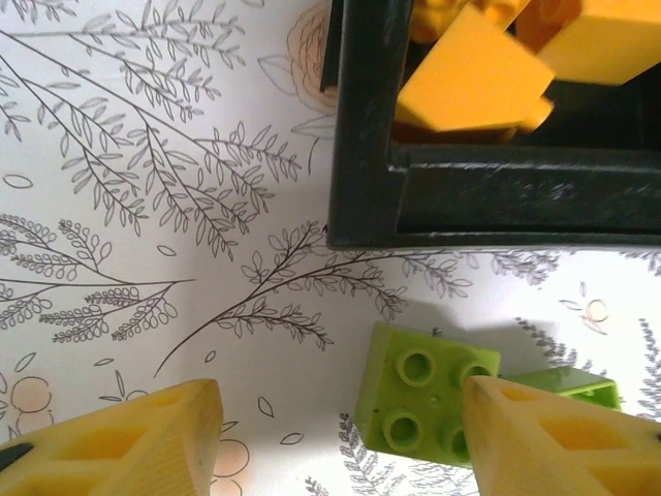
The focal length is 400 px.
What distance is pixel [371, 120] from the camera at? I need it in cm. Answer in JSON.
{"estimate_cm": 7.0}

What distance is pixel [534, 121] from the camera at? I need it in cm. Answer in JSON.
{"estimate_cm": 10.1}

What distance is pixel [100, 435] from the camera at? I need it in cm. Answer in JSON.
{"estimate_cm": 7.1}

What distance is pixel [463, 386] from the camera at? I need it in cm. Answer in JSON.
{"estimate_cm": 10.1}

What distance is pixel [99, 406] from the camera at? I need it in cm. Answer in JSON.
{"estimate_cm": 11.4}

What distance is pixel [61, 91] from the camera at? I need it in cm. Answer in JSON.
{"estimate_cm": 12.0}

